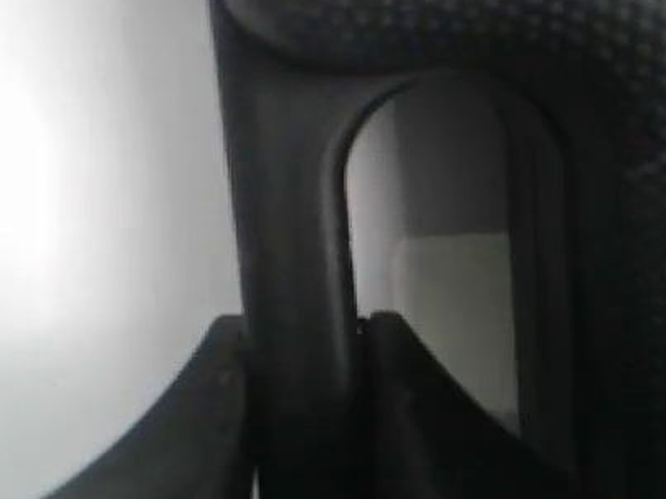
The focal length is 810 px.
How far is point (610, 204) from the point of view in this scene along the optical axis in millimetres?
85

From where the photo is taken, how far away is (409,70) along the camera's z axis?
0.267 ft

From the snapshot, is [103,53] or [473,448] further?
[103,53]

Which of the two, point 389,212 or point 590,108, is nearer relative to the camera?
point 590,108

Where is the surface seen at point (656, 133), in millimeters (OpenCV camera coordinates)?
(30, -11, 78)

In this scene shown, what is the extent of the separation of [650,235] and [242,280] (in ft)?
0.148

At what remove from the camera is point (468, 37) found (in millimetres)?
77

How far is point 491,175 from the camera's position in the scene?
13.5cm

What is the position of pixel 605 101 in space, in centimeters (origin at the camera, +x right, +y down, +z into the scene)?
(2.6, -1.4, 7.9)

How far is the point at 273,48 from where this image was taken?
83mm

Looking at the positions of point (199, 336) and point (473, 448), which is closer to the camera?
point (473, 448)

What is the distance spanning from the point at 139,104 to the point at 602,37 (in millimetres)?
79

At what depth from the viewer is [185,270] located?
5.41 inches

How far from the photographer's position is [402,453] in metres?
0.082

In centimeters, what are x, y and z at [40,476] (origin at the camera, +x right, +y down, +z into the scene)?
(-5.1, 3.9, 14.4)

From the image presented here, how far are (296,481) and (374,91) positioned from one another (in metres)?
0.047

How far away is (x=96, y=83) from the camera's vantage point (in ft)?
0.425

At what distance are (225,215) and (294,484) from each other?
5.1cm

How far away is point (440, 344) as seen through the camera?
0.143 meters

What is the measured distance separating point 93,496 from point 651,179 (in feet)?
0.193
